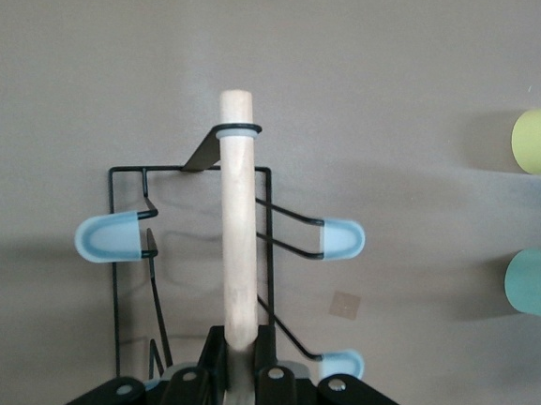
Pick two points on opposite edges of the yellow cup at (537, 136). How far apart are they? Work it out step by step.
Actual span: about 7.2 cm
Edges: (537, 110), (537, 173)
Span in the image = 173 - 110 = 63 px
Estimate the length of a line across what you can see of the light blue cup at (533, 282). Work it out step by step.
Actual span: about 7.2 cm
Edges: (533, 248), (533, 313)
Span in the image = 313 - 248 = 65 px
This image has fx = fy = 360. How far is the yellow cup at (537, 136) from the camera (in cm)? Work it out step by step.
Depth = focal length * actual span / span in the image = 360 * 7.2 / 63 = 41.1 cm
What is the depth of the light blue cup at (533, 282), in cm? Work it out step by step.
Depth = focal length * actual span / span in the image = 360 * 7.2 / 65 = 39.9 cm
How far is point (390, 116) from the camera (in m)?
0.372
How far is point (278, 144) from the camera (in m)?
0.338
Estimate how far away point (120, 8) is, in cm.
29.7
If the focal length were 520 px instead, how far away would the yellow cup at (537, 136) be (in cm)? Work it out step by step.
Depth = focal length * actual span / span in the image = 520 * 7.2 / 63 = 59.4 cm
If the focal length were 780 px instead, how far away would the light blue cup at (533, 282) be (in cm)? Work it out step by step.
Depth = focal length * actual span / span in the image = 780 * 7.2 / 65 = 86.4 cm
